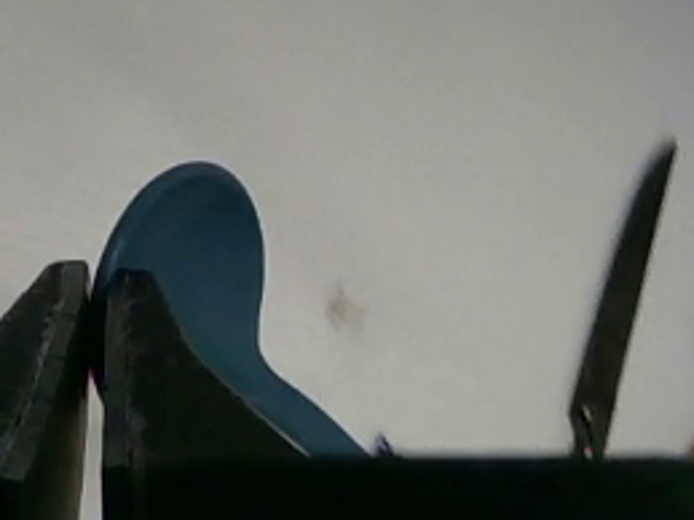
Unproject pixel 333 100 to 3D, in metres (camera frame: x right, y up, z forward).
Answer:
(-0.005, 0.053, 0.352)

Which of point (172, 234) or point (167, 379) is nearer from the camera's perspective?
point (167, 379)

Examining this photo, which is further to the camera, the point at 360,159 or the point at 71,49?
the point at 360,159

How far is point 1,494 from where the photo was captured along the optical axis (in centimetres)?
6.9

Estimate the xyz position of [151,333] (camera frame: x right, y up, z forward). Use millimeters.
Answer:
(-21, -8, 113)

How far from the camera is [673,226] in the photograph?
0.455 m

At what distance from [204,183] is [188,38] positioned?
16.1 centimetres

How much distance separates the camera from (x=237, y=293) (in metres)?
0.179

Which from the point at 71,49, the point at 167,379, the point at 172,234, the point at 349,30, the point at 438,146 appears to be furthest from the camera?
the point at 438,146

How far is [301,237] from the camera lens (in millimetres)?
348

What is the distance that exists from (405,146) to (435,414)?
3.74 inches

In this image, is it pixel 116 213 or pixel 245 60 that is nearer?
pixel 116 213

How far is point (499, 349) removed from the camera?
40.3cm

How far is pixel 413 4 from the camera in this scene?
0.369 meters

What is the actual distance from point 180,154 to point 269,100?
3.6 centimetres

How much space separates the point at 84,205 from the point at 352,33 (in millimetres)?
112

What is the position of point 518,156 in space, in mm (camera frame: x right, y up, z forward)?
(61, 38, 402)

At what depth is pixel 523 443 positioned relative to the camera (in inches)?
16.28

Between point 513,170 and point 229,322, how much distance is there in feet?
0.801

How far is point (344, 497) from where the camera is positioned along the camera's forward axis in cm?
3.5

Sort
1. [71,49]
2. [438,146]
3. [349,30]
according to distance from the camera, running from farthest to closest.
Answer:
[438,146] → [349,30] → [71,49]

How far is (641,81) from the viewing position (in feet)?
1.438

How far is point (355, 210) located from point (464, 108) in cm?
6.0
